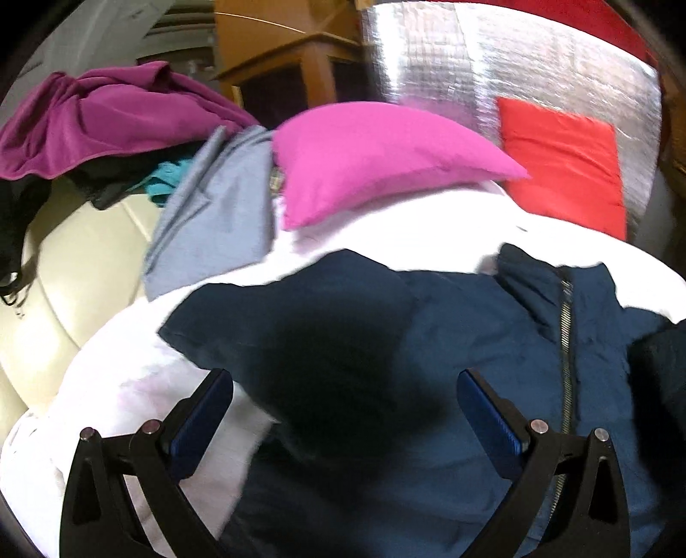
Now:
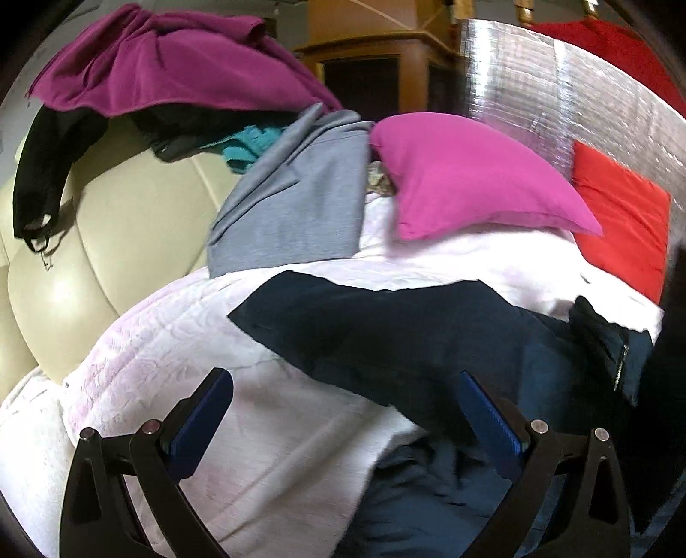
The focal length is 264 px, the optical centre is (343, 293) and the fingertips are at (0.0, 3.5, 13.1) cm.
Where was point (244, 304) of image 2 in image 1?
[169, 320]
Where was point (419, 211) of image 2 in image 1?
[296, 200]
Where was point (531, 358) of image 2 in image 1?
[434, 321]
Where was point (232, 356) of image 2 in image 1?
[159, 366]
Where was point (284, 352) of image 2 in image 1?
[196, 355]
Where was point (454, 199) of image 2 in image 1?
[330, 179]
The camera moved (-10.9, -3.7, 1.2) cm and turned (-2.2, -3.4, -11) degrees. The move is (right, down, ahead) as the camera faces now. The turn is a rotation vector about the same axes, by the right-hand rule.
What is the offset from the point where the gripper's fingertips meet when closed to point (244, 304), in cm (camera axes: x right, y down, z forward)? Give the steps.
Same point in image 1: (169, 320)
Lens distortion: too large to triangulate
Depth ≈ 31.9 cm
Right of the camera ≈ -12.6 cm
Down from the camera ≈ 1.4 cm
Offset = (right, down, depth) − fingertips = (-12.6, 1.4, 31.9) − (0.0, 3.5, 13.1) = (-12.6, -2.1, 18.8) cm
Between the fingers? no
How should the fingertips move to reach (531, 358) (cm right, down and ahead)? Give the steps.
Same point in image 1: (434, 321)
Lens distortion: too large to triangulate
Depth ≈ 20.9 cm
Right of the camera ≈ 18.9 cm
Down from the camera ≈ 6.5 cm
Offset = (right, down, depth) − fingertips = (18.9, 6.5, 20.9) − (0.0, 3.5, 13.1) = (18.9, 3.0, 7.8) cm
Between the fingers? no
